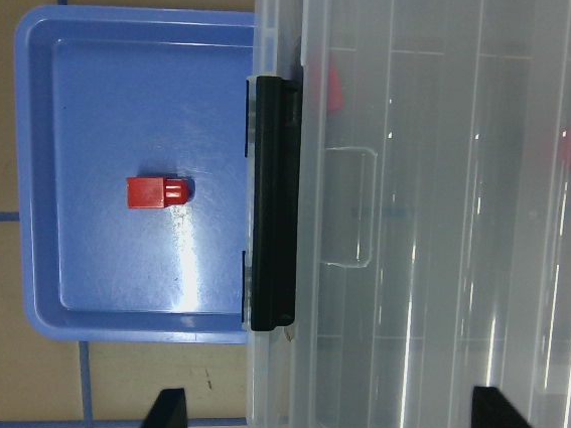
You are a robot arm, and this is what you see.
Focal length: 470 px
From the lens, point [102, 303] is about 51 cm away.
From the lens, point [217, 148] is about 50 cm away.
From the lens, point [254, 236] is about 33 cm away.
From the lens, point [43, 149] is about 48 cm away.
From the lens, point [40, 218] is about 48 cm away.
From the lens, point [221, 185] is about 50 cm away.
